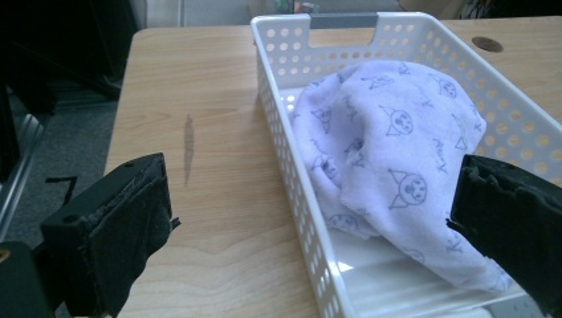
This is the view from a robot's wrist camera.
<question>Estimate how far from the lens the spot at (463, 264) is. (Unit: centimetres) Digits only.</question>
<answer>18.5</answer>
<question>Locate the cloth and estimate the distance from the camera (centimetres).</question>
<answer>(391, 153), 19.9 cm</answer>
<question>Depth reading at the spot at (473, 224) in centimetres? Digits only.</question>
<answer>8.2</answer>
